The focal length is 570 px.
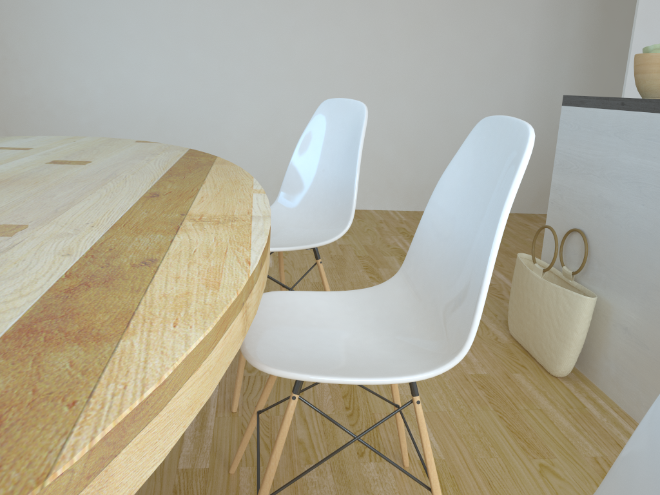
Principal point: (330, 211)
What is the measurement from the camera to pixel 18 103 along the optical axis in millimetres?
4007

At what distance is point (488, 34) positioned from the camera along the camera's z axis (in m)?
4.31

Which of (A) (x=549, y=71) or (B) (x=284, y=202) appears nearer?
(B) (x=284, y=202)

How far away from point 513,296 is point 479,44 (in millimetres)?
2648

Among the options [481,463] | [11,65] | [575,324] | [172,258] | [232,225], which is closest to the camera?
[172,258]

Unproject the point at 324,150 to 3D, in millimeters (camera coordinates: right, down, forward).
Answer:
(-19, -211, 1977)

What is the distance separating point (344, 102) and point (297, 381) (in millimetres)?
1127

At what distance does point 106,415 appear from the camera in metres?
0.36

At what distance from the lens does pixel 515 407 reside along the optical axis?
1.76 meters

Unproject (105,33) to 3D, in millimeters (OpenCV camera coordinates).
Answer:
(-1567, -1239, 3980)

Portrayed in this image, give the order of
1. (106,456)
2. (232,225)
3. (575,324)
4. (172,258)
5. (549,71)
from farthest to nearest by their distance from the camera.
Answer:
(549,71) → (575,324) → (232,225) → (172,258) → (106,456)

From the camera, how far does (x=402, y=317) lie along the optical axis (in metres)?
1.22

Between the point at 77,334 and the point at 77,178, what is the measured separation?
79 centimetres

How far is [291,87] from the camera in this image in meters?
4.22

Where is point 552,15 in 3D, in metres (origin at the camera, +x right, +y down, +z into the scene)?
(1.69, -1.49, 4.34)

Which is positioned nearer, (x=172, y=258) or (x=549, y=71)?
(x=172, y=258)

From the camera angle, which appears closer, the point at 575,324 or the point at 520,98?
the point at 575,324

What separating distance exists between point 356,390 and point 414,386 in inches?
31.7

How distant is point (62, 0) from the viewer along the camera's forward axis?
3.90 meters

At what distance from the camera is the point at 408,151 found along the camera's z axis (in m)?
4.43

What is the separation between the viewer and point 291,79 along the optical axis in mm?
4204

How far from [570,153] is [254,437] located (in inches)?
58.4

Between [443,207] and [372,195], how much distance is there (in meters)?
3.24
